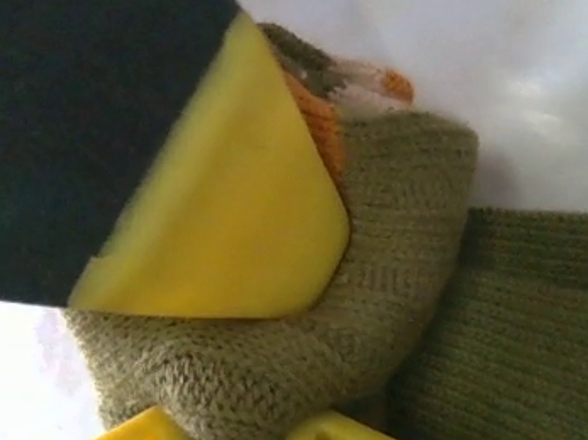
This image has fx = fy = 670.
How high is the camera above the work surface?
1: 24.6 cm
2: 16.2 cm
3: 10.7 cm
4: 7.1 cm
3
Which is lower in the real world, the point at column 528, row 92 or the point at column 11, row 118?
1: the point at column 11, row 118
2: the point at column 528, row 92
2
